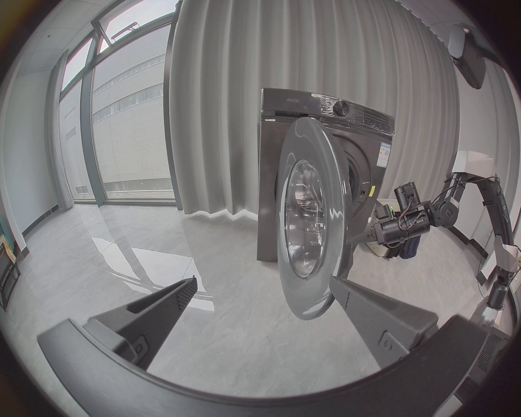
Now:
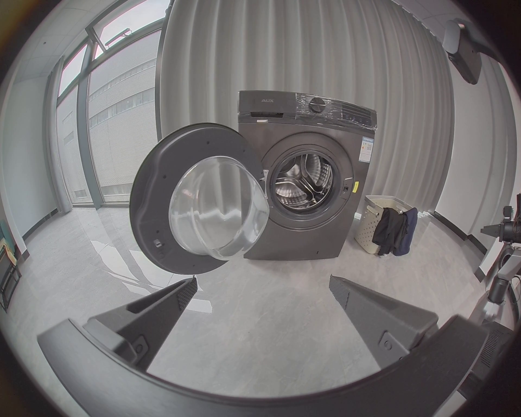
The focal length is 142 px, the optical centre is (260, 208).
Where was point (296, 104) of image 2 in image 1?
[321, 106]
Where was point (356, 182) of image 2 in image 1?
[373, 186]
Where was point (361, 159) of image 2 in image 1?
[378, 164]
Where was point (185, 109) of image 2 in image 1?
[196, 105]
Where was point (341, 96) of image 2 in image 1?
[354, 99]
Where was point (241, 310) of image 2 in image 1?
[257, 314]
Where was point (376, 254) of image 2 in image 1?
[385, 257]
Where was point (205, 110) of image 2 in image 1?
[217, 107]
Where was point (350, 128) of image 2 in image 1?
[370, 133]
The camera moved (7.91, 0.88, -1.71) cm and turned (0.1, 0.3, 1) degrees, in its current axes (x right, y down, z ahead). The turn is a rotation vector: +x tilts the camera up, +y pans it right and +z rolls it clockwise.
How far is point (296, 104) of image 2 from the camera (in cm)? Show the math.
Same point in image 1: (321, 106)
Lens distortion: too large to triangulate
Depth by eye ≈ 43.9 cm
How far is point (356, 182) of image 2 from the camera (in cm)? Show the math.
Same point in image 1: (373, 186)
Lens distortion: too large to triangulate
Depth by eye ≈ 57.3 cm
